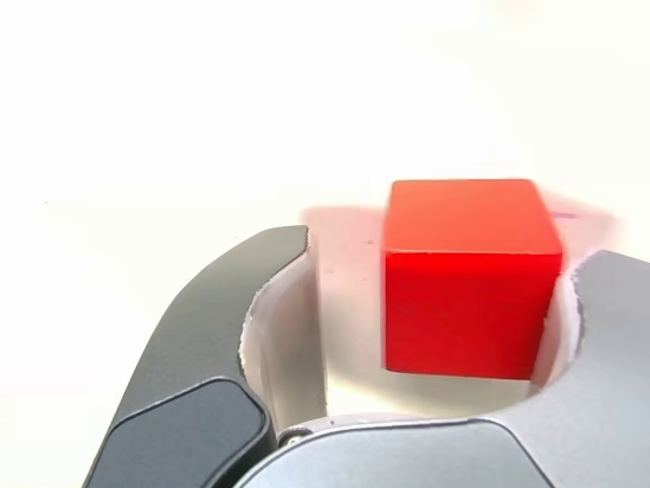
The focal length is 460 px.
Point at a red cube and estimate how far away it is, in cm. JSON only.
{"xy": [472, 252], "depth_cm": 9.4}
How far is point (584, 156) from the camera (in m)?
0.13
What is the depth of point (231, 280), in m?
0.09
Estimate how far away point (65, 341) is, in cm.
21.4
